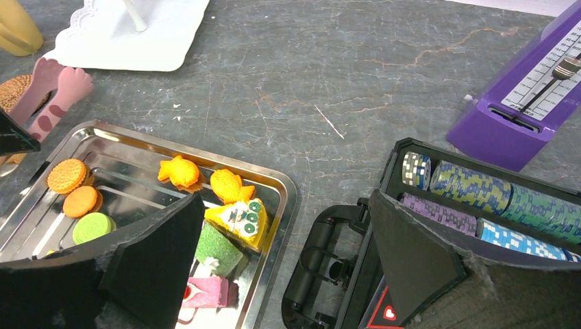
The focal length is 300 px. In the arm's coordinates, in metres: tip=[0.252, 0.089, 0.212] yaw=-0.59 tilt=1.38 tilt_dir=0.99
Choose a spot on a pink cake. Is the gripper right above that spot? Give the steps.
Pink cake: at (206, 295)
Going straight down, the gripper lands at: (299, 262)
Gap right in the picture: about -0.092 m
Gap up in the picture: about -0.032 m
Picture right, in the arm's axes = (cos(yaw), sin(yaw)) = (cos(-0.59), sin(-0.59)) = (0.831, -0.556)
Picture up, in the arm's axes = (-sin(yaw), cos(yaw)) = (0.556, 0.831)
Move = gap right * picture right + gap up * picture up = -0.092 * (0.831, -0.556) + (-0.032) * (0.556, 0.831) = (-0.094, 0.025) m
New position = tip + move = (0.252, 0.089) + (-0.094, 0.025) = (0.158, 0.114) m
Length of the move = sqrt((-0.094)^2 + 0.025^2) = 0.097 m
Lined up (within 0.02 m)? 0.097 >= 0.02, so no
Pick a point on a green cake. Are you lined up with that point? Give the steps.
Green cake: at (216, 248)
Going straight down, the gripper lands at: (299, 262)
Gap right in the picture: about -0.082 m
Gap up in the picture: about 0.011 m
Picture right, in the arm's axes = (cos(yaw), sin(yaw)) = (cos(-0.59), sin(-0.59)) = (0.831, -0.556)
Picture up, in the arm's axes = (-sin(yaw), cos(yaw)) = (0.556, 0.831)
Move = gap right * picture right + gap up * picture up = -0.082 * (0.831, -0.556) + 0.011 * (0.556, 0.831) = (-0.062, 0.055) m
New position = tip + move = (0.252, 0.089) + (-0.062, 0.055) = (0.190, 0.144) m
Length of the move = sqrt((-0.062)^2 + 0.055^2) = 0.083 m
Lined up (within 0.02 m)? 0.083 >= 0.02, so no
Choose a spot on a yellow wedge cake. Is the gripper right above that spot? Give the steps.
Yellow wedge cake: at (240, 217)
Going straight down, the gripper lands at: (299, 262)
Gap right in the picture: about -0.061 m
Gap up in the picture: about 0.045 m
Picture right, in the arm's axes = (cos(yaw), sin(yaw)) = (cos(-0.59), sin(-0.59)) = (0.831, -0.556)
Picture up, in the arm's axes = (-sin(yaw), cos(yaw)) = (0.556, 0.831)
Move = gap right * picture right + gap up * picture up = -0.061 * (0.831, -0.556) + 0.045 * (0.556, 0.831) = (-0.026, 0.071) m
New position = tip + move = (0.252, 0.089) + (-0.026, 0.071) = (0.226, 0.160) m
Length of the move = sqrt((-0.026)^2 + 0.071^2) = 0.076 m
Lined up (within 0.02 m)? 0.076 >= 0.02, so no
